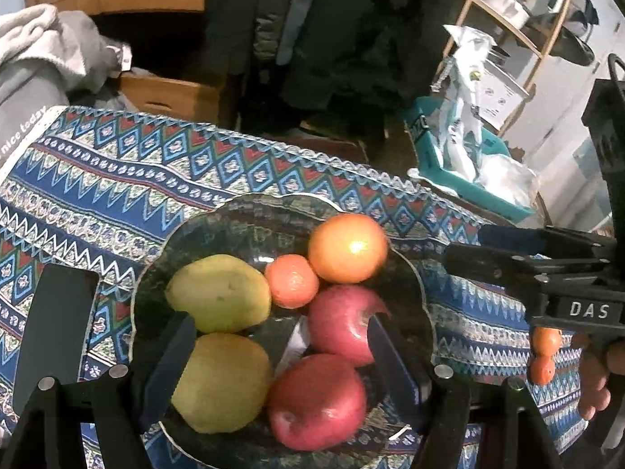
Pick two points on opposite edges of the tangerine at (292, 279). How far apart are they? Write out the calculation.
True size ≈ 4.6 cm
Edges: (284, 254), (301, 307)
Apparent size = sqrt((301 - 284)^2 + (307 - 254)^2) = 56 px
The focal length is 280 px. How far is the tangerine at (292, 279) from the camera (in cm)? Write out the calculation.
Distance = focal length * true size / apparent size = 280 * 4.6 / 56 = 23.0 cm
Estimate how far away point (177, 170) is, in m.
0.280
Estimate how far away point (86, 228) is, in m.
0.234
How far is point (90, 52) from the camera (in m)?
0.384
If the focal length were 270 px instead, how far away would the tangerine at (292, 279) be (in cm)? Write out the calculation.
Distance = focal length * true size / apparent size = 270 * 4.6 / 56 = 22.2 cm
